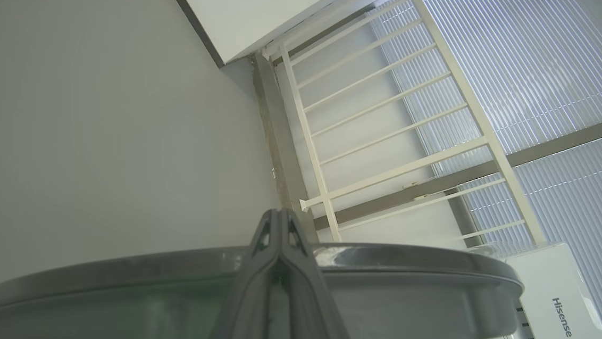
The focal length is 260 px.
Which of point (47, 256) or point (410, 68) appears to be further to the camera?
point (410, 68)

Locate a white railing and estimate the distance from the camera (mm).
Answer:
(372,118), 1232 mm

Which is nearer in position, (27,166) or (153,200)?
(27,166)

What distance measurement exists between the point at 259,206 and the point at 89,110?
692 millimetres

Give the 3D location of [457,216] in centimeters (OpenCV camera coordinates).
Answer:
(61.0, 18.5, 104.5)

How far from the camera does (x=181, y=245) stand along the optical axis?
2.339 ft

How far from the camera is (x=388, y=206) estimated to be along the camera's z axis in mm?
1136

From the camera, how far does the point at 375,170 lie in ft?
3.91

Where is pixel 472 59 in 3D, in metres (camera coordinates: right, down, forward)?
(0.697, -0.447, 1.078)

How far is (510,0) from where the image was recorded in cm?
104.0

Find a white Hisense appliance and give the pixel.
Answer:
(558,305)

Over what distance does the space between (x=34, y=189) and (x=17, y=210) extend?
4.9 centimetres

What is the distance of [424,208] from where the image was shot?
1.09 meters

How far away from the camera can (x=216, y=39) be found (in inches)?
46.10

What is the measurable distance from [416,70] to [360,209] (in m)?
0.66

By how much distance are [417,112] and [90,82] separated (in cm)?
115.8

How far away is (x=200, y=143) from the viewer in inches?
36.59

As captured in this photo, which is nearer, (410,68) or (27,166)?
(27,166)

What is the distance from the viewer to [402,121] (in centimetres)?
116.7
